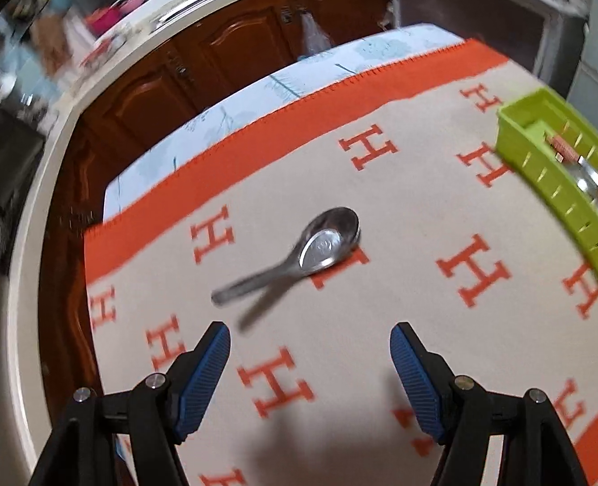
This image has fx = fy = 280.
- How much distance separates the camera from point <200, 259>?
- 257 millimeters
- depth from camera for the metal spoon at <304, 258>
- 220 millimeters
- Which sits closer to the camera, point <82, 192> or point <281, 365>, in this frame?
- point <281, 365>
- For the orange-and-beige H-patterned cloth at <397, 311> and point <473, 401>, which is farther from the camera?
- the orange-and-beige H-patterned cloth at <397, 311>
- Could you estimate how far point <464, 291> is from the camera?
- 177 millimeters
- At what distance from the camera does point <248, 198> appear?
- 270 millimeters
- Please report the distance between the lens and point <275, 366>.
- 195 millimeters
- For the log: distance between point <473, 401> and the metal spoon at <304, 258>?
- 170 millimeters
